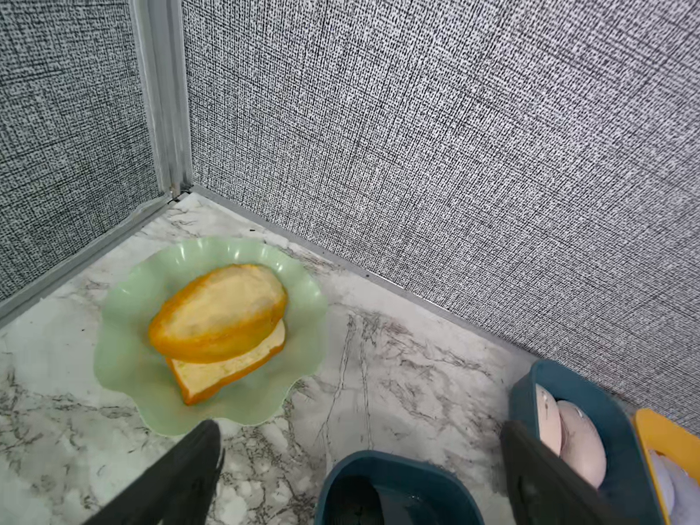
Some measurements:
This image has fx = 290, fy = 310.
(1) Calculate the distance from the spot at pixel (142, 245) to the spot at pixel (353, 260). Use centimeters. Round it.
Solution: 33
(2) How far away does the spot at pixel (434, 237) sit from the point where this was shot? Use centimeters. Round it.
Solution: 48
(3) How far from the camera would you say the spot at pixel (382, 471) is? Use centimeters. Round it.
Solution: 29
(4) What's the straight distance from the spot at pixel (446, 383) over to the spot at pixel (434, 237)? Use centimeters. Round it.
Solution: 21
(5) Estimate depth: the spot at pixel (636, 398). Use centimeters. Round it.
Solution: 54
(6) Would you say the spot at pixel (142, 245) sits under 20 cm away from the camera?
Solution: no
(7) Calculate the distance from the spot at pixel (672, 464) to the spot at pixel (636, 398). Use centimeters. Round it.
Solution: 16
